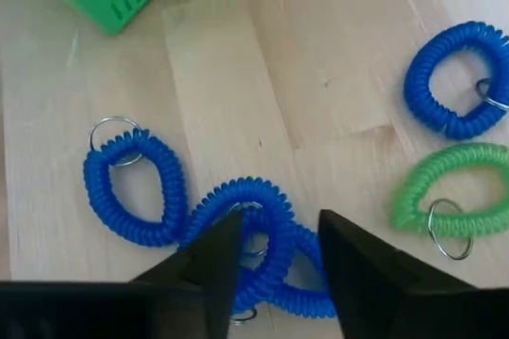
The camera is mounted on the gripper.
- left or right of the gripper, the light green coil at (x=492, y=220)?
- I'm going with right.
- left or right of the gripper, the green tray at (x=111, y=13)?
- I'm going with left.
- How far must I push the gripper forward so the fingertips line up with the green tray at (x=111, y=13), in millimetres?
- Roughly 73 millimetres ahead of the tips.
